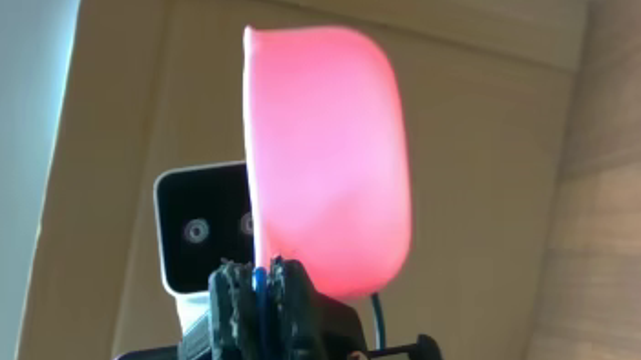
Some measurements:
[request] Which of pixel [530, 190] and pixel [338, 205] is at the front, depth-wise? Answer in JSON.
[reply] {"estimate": "pixel [338, 205]"}
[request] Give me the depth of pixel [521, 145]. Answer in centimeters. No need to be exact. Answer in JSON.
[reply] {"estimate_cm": 89}
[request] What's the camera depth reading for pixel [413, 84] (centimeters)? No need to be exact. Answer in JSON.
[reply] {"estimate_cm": 88}
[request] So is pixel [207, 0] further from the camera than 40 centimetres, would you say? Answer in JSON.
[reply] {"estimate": true}
